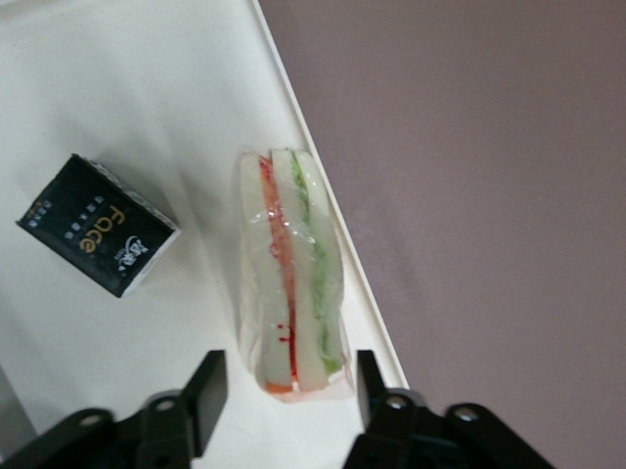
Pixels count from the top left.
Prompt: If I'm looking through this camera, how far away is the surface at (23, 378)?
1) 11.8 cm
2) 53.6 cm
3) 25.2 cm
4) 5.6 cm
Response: 3

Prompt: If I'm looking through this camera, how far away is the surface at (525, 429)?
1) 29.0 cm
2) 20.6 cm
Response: 1

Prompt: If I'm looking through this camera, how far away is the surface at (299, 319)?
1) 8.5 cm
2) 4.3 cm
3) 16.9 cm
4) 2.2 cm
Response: 3

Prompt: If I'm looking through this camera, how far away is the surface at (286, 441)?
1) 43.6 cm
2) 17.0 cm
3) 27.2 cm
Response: 3

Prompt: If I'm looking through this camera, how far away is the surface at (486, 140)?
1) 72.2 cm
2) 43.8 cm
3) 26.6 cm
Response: 3

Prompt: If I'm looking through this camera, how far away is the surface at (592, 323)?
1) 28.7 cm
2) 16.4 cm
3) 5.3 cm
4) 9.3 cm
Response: 1

